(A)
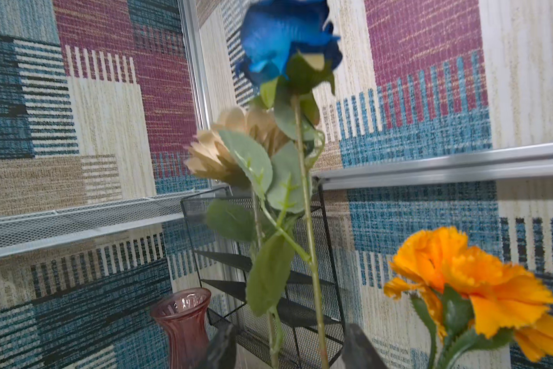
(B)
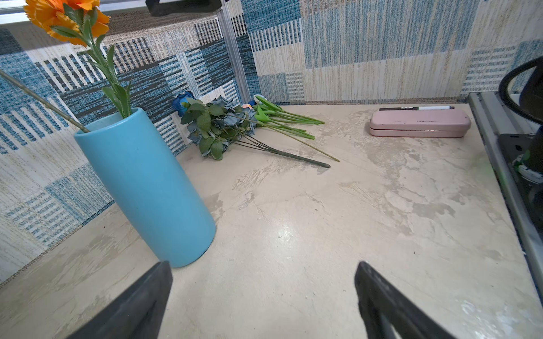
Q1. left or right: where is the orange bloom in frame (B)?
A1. Left

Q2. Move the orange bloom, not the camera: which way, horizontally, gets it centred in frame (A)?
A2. Left

